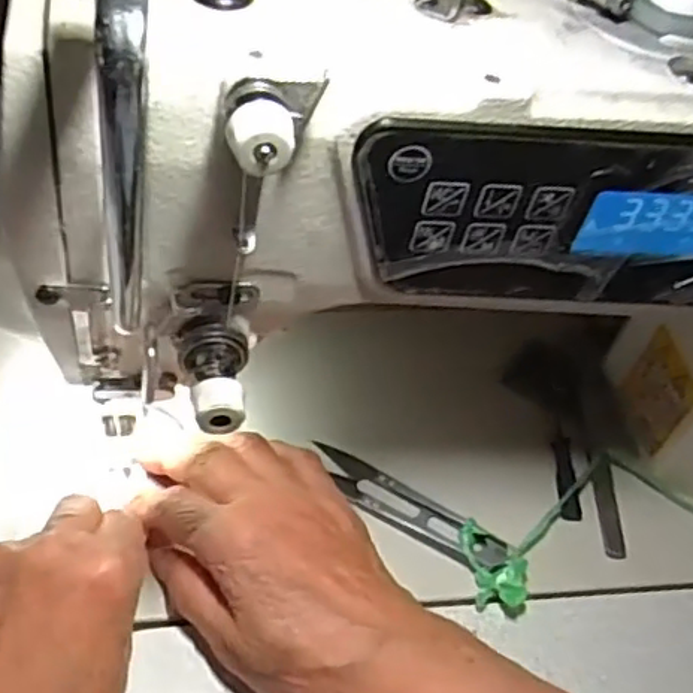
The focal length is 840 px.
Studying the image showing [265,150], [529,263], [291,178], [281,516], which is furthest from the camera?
[281,516]

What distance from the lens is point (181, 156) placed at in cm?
23.0

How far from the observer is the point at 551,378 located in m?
0.451

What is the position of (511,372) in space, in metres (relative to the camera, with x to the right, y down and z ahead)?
(0.084, 0.015, 0.455)

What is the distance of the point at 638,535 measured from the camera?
0.403 metres

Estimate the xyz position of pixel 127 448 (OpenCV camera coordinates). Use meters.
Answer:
(-0.103, 0.048, 0.379)

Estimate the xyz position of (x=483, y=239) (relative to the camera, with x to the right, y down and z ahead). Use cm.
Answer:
(4.0, -3.2, 26.2)

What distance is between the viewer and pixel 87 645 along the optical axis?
0.873ft

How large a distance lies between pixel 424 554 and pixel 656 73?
0.717 feet

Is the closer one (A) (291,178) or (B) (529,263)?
(A) (291,178)

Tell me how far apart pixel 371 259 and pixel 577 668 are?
206 mm

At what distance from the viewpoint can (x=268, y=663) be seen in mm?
295

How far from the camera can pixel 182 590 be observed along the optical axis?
0.327 metres

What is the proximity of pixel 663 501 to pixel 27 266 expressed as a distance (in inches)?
12.34

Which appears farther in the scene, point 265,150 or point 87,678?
point 87,678

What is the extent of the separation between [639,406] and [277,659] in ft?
0.772

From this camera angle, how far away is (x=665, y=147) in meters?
0.249

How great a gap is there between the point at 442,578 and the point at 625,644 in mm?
80

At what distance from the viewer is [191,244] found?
0.253 m

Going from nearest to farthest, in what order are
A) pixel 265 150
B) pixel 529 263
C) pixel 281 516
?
pixel 265 150 → pixel 529 263 → pixel 281 516

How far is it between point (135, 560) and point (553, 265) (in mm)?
173

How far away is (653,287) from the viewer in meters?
0.291
